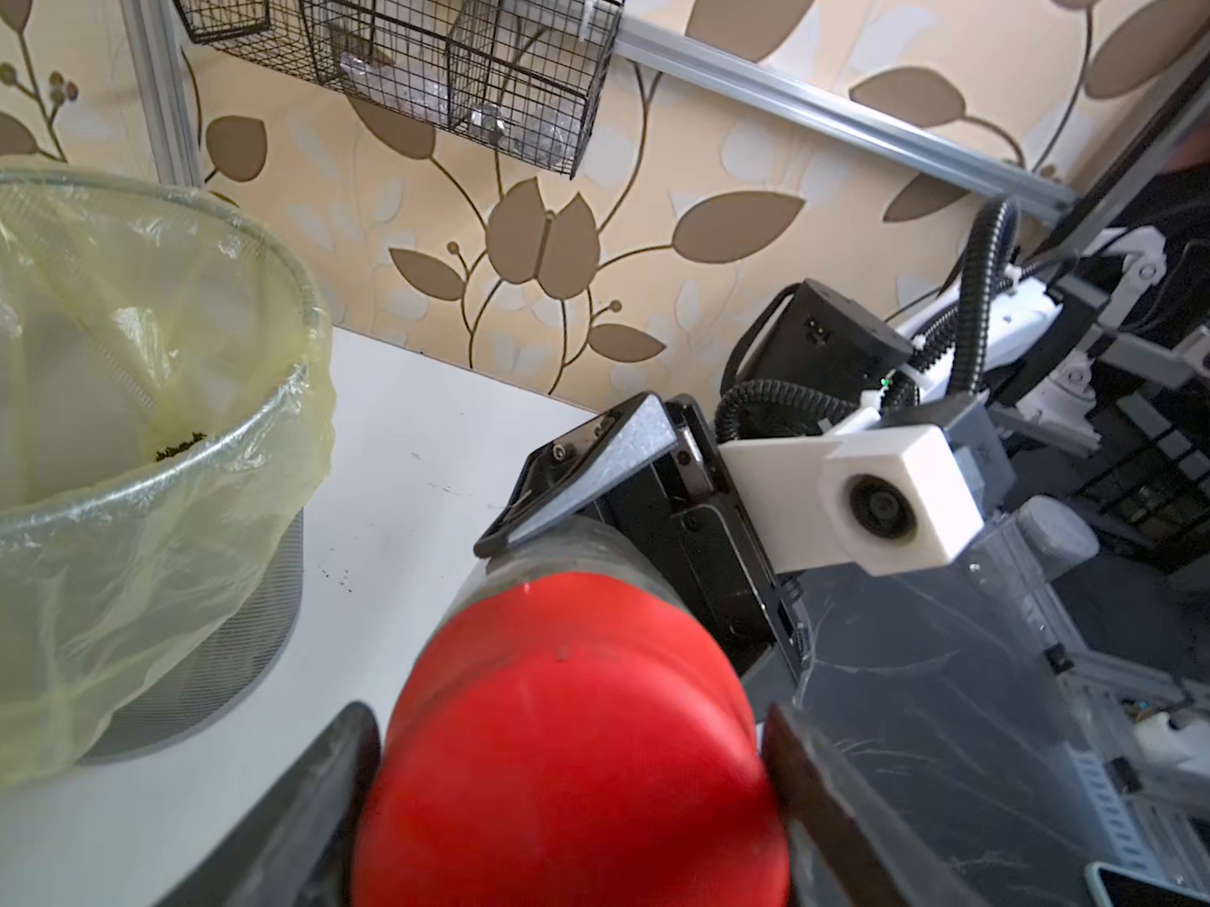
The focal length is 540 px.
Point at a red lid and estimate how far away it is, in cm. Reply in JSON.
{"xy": [574, 781], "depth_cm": 7.0}
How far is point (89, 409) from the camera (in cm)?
37.1
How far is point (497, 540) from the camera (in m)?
0.152
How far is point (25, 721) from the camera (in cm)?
21.8
